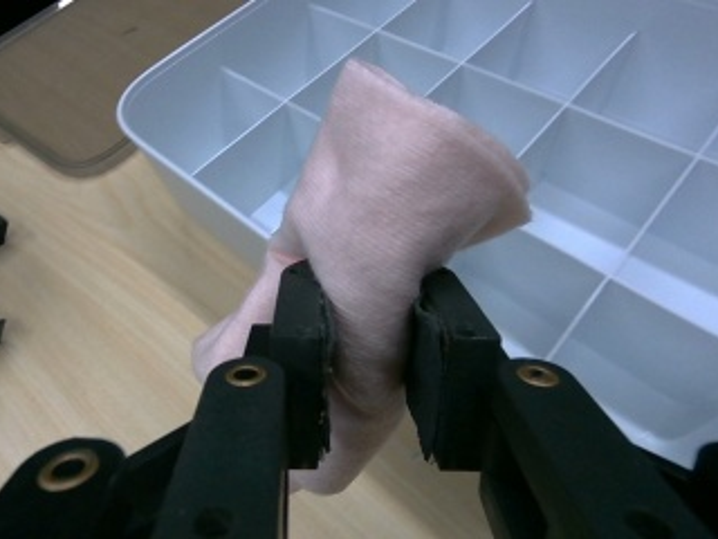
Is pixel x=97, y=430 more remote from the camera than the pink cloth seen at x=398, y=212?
yes
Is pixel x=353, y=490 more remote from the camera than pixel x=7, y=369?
no
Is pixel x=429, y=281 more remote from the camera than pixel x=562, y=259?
no
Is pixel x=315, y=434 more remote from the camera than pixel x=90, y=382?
no
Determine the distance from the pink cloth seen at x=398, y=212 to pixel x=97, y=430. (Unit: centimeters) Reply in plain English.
22.6 cm
